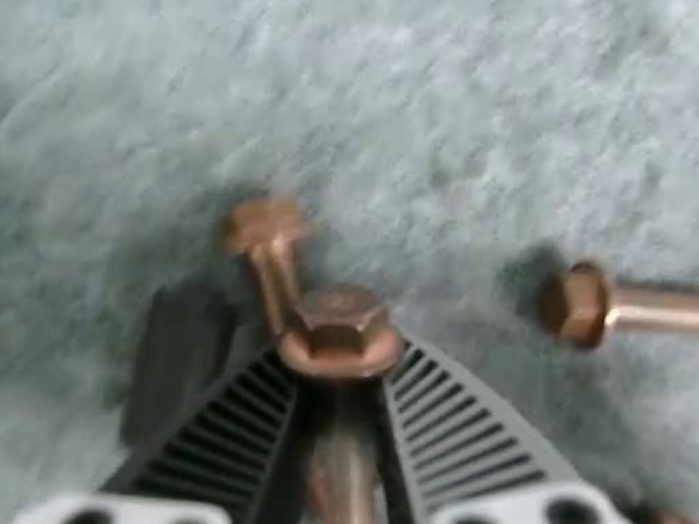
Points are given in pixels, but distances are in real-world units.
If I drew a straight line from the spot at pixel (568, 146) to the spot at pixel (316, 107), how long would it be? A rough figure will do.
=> 6 centimetres.
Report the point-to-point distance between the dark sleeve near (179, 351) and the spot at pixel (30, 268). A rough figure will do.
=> 4 centimetres.
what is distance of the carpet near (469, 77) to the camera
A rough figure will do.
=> 14 centimetres.
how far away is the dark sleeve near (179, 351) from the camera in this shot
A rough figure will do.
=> 12 centimetres.
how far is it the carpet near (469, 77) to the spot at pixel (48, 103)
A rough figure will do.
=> 9 centimetres.
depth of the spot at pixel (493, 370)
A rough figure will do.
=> 14 centimetres.
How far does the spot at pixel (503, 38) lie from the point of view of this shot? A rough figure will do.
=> 14 centimetres.
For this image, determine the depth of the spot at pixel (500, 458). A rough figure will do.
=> 9 centimetres.
